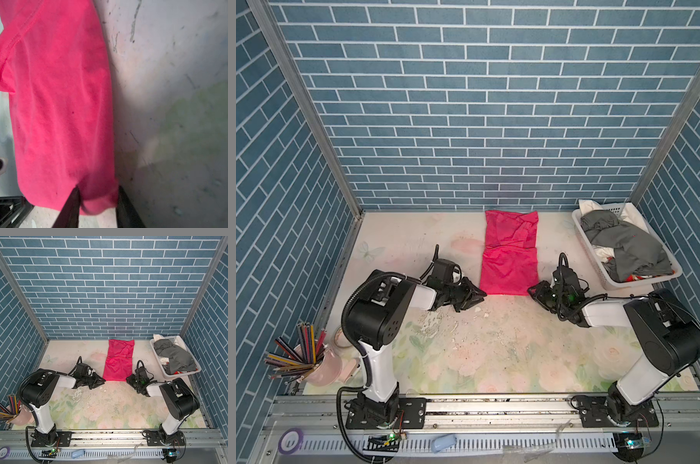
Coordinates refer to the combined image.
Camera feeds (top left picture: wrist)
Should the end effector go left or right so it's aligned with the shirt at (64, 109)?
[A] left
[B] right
A
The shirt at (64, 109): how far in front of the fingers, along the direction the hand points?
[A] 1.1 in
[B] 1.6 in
B
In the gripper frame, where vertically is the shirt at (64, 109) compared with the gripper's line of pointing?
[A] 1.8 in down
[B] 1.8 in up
B
